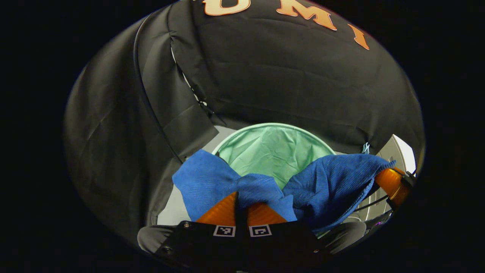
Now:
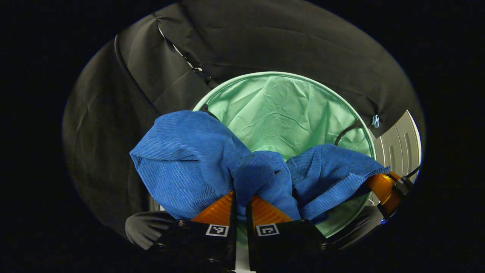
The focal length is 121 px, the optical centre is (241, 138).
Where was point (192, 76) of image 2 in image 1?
[197, 109]
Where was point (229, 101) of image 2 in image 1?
[233, 147]
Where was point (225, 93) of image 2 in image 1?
[231, 142]
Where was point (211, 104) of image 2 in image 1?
[221, 150]
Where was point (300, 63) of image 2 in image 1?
[294, 103]
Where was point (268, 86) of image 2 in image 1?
[263, 135]
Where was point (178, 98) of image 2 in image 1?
[183, 128]
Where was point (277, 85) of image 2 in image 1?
[271, 134]
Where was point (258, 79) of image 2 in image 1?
[257, 130]
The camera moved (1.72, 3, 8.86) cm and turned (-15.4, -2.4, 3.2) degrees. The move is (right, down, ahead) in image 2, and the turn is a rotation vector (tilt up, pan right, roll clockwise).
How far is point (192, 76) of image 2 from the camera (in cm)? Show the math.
Match in image 1: (197, 109)
Lens distortion: too large to triangulate
Depth ≈ 65.2 cm
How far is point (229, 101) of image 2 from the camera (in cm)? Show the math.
Match in image 1: (233, 147)
Lens distortion: too large to triangulate
Depth ≈ 25.4 cm
